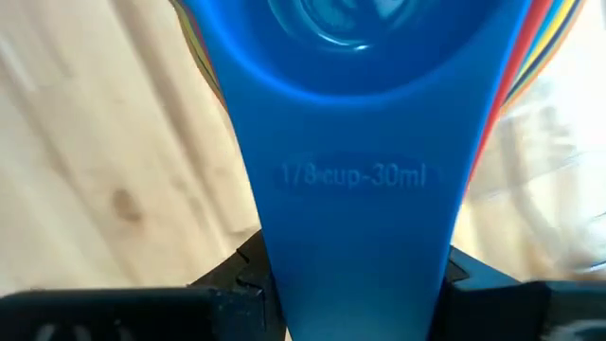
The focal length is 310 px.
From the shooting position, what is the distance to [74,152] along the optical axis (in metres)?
0.245

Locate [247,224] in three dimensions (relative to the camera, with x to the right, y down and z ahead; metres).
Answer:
(-0.055, 0.048, 0.275)

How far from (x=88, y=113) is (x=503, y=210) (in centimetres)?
37.9

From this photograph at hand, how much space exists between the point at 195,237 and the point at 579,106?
0.371 metres

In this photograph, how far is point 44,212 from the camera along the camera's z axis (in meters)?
0.254

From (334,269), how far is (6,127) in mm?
300

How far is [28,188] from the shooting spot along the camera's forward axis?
0.248 meters

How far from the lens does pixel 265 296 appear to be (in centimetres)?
6.2

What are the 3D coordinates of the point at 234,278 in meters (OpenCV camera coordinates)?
(-0.015, 0.021, 0.062)

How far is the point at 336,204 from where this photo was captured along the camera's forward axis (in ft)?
0.189

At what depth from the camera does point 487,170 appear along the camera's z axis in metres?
0.287

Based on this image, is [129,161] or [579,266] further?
[579,266]

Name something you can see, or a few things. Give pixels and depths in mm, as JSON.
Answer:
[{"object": "blue top handle", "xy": [356, 236], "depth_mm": 60}]

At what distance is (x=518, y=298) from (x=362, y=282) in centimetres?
3.0

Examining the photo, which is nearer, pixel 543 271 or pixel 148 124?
pixel 148 124

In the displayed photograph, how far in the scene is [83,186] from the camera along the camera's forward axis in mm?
252

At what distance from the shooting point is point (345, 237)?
0.061 meters

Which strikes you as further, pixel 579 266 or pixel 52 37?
pixel 579 266
